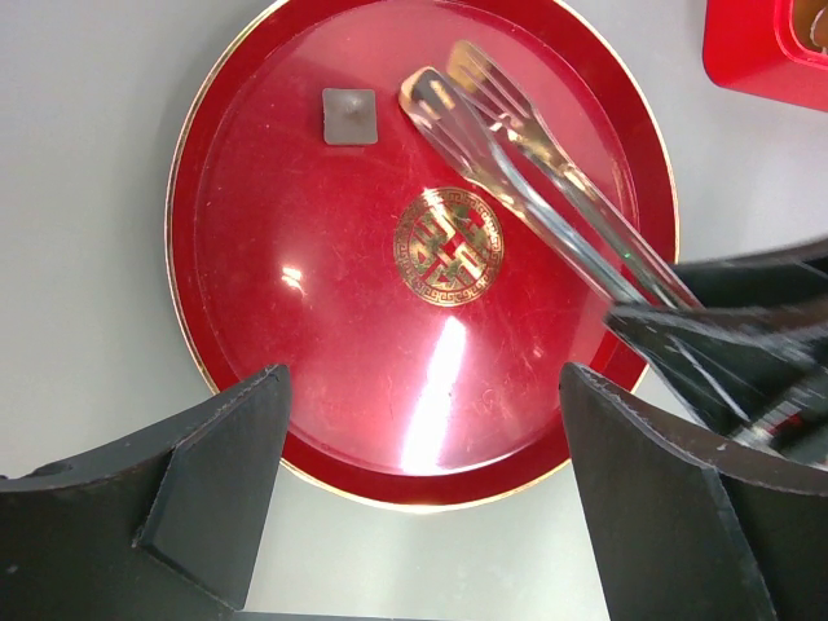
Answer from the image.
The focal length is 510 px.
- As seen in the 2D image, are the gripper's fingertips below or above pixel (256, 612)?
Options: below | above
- above
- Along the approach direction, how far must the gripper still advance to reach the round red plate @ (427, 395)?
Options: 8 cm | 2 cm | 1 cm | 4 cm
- 8 cm
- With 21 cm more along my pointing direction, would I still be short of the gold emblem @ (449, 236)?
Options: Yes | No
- No
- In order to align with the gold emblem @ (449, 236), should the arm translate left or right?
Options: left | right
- right
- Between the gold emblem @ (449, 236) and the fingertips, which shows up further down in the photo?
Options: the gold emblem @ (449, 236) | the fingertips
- the fingertips
